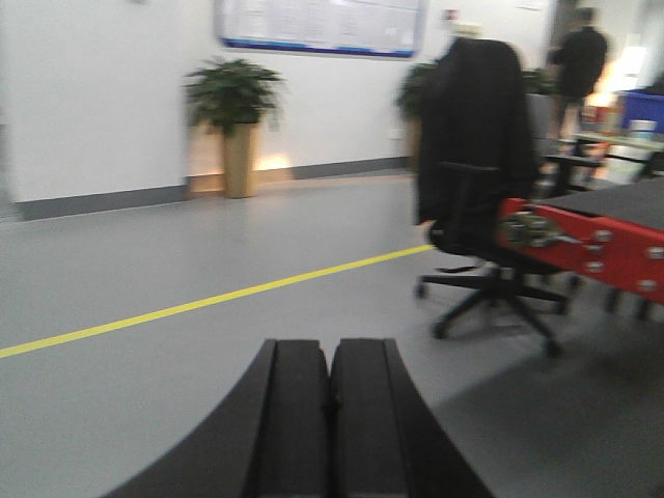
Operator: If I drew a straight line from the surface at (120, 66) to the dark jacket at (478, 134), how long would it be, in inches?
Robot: Roughly 83.0 in.
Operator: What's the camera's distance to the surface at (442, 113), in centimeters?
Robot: Roughly 182.0 cm.
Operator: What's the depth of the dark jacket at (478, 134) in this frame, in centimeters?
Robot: Roughly 188.1 cm.
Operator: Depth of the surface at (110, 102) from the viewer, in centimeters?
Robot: Roughly 298.4 cm.
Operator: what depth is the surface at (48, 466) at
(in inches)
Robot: Roughly 50.7 in.
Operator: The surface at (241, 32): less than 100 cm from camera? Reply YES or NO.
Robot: NO.
